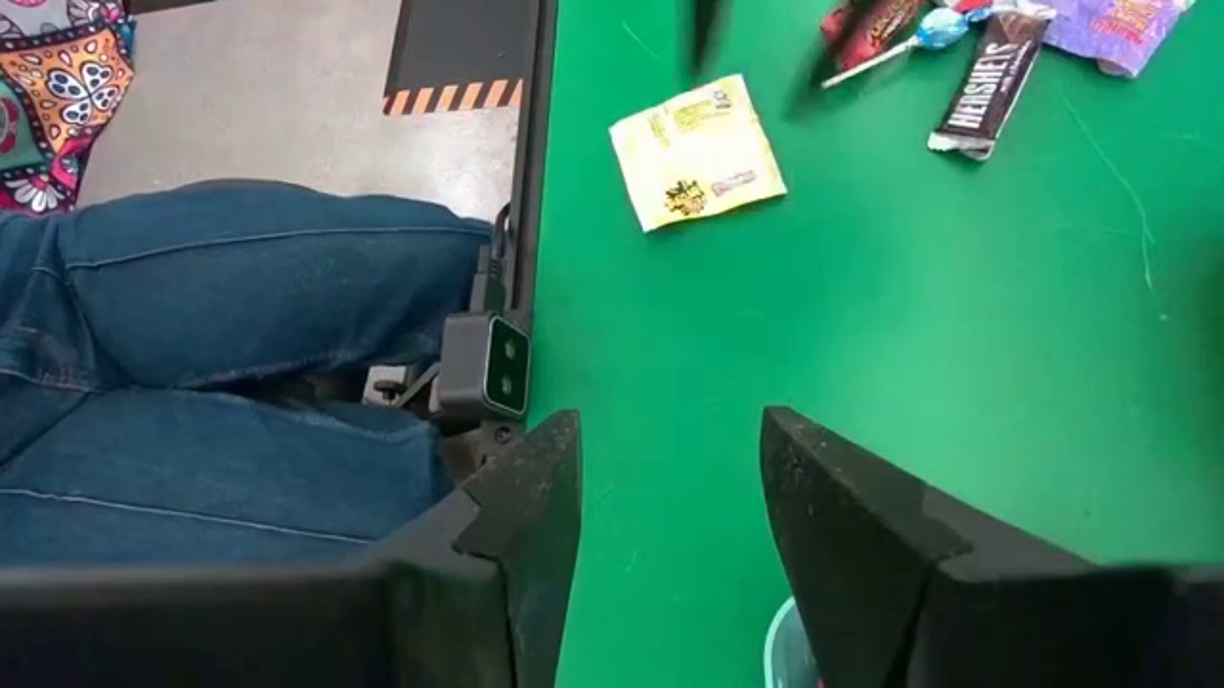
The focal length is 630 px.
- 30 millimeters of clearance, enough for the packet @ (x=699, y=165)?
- nope
